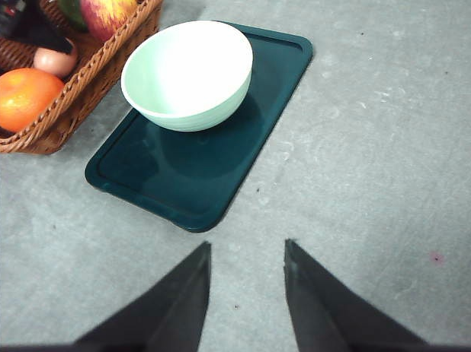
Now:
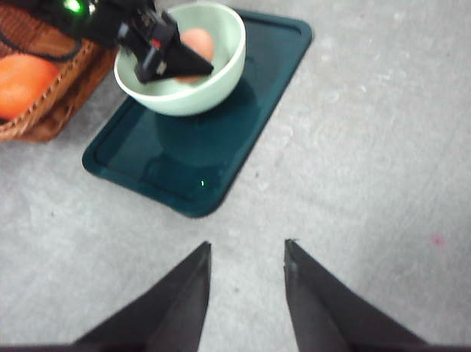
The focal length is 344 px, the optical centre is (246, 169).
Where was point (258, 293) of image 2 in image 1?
[258, 309]
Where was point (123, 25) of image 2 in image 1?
moved
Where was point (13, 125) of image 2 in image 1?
[17, 137]
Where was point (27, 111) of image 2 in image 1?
[32, 124]
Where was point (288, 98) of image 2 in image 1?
[289, 114]
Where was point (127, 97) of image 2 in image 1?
[132, 110]
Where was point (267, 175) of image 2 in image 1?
[268, 190]
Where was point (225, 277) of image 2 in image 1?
[225, 292]
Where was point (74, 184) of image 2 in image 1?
[76, 197]
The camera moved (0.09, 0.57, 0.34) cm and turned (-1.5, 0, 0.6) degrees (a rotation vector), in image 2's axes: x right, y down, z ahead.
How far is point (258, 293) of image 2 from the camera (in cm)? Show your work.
Match in image 1: (258, 309)
Lens distortion: small
With the camera's turn undone = (258, 309) rotated by (1.5, 0, -0.6) degrees = (259, 298)
Shift in y = 298 - 293 = 5 px, too small to triangulate
Depth ≈ 27.4 cm
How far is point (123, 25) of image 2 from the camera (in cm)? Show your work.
Match in image 1: it moved, so can't triangulate
Depth ≈ 27.6 cm
